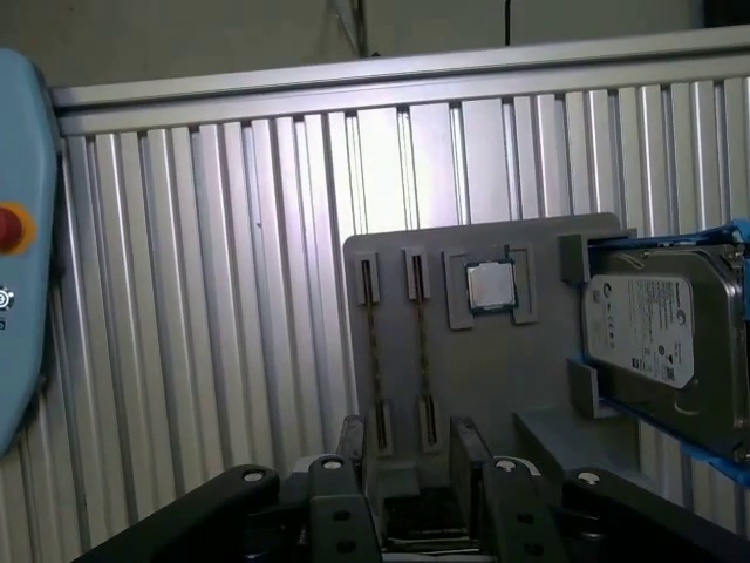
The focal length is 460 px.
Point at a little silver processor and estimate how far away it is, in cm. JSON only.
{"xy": [492, 285], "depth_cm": 33.2}
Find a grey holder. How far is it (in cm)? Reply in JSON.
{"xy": [539, 353], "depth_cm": 34.5}
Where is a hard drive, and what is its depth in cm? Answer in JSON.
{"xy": [656, 330], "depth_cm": 25.2}
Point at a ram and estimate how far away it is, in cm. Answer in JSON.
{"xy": [422, 353], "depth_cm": 34.3}
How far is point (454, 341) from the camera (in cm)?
34.4
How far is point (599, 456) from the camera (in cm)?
25.8
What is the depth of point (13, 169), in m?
0.318
